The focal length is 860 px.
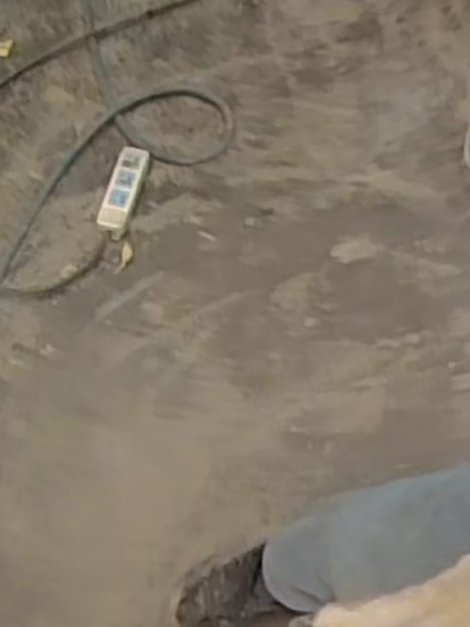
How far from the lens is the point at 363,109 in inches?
61.45

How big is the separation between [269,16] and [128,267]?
590mm

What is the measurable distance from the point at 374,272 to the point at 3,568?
74.9 cm

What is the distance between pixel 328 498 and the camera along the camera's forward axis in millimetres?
1303

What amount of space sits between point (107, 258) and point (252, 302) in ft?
0.854

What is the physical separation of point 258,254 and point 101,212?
0.918ft

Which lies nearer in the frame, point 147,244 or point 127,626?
point 127,626

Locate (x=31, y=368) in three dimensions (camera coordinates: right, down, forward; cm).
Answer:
(-33.2, 8.8, 140.2)

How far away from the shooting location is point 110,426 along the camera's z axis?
137.1 cm

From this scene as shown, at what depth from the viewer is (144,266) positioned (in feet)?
4.785

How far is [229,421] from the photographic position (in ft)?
4.475

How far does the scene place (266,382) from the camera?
4.567 feet

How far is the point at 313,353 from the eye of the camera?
55.33 inches

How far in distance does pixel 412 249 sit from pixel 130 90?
1.947 ft

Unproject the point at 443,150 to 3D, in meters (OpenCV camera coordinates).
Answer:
(0.374, -0.295, 1.539)

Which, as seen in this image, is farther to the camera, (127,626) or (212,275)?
(212,275)

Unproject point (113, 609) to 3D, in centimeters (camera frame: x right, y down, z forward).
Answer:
(-17.6, 42.6, 127.2)

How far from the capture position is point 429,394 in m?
1.383

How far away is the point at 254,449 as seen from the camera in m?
1.345

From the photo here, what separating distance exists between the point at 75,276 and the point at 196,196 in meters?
0.255
